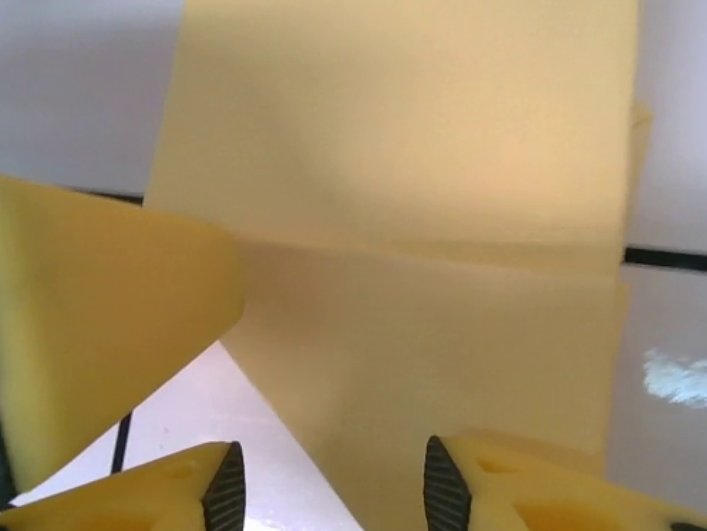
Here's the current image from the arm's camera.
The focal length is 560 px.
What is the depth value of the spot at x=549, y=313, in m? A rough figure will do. about 0.10 m
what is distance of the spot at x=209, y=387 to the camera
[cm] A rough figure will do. about 15 cm
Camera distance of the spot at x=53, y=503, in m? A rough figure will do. about 0.07 m
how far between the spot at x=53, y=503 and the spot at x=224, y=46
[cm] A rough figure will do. about 10 cm
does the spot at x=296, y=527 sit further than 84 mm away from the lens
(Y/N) Y
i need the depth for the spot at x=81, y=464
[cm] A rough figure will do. about 16 cm
